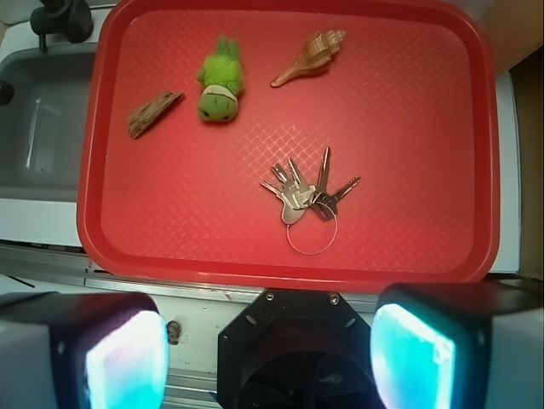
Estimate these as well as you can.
- the silver keys at pixel <305, 196> camera depth: 268 mm.
- viewer distance to the tray at pixel <170, 196>: 276 mm.
- point-to-point distance the silver keys at pixel <305, 196>–the spot at pixel <209, 132>: 113 mm.
- the tray at pixel <170, 196> distance from the spot at pixel <227, 81>: 122 mm.
